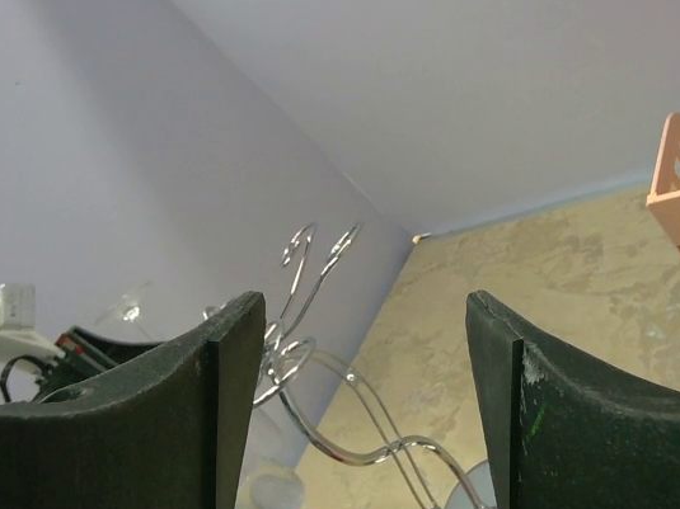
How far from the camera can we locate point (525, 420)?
0.094 metres

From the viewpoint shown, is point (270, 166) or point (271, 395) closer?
point (271, 395)

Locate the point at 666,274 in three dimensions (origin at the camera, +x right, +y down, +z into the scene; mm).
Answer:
(361, 23, 528)

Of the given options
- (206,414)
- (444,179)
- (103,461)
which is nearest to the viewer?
(103,461)

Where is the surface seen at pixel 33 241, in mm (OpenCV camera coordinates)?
(-432, -18, 724)

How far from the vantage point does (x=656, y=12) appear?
1.687ft

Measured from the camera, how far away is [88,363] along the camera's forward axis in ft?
1.370

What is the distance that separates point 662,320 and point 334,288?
58.7cm

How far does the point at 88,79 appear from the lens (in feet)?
2.617

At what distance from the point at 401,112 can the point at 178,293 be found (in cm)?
46.8

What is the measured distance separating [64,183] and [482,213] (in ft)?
2.267

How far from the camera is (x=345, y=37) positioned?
0.763 metres

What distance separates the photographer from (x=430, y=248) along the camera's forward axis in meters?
0.983

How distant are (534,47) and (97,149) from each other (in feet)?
2.148

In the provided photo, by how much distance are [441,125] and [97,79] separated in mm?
554

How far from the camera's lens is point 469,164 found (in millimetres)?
835

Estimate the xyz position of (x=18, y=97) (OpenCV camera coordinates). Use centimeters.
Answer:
(-46.8, -23.0, 74.5)

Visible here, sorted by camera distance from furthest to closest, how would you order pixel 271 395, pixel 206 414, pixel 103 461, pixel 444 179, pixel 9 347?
pixel 444 179, pixel 9 347, pixel 271 395, pixel 206 414, pixel 103 461

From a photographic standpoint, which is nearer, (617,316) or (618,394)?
(618,394)

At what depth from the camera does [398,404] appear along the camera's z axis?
2.410ft

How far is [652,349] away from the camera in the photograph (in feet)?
1.587

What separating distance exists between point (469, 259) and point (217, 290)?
43.1 cm

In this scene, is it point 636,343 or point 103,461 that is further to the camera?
point 636,343
